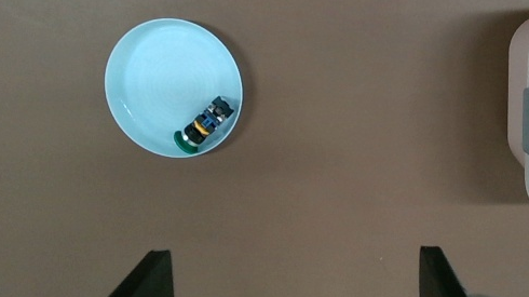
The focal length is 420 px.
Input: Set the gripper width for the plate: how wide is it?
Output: I'd estimate 18.6 centimetres.
